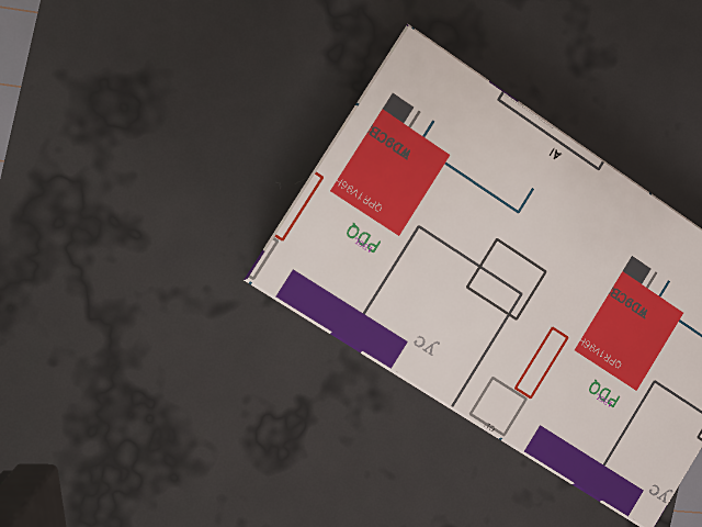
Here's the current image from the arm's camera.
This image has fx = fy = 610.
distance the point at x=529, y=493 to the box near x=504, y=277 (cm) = 9.3
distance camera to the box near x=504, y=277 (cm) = 17.9
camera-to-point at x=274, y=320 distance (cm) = 21.1
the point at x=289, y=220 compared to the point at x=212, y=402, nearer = point at x=289, y=220
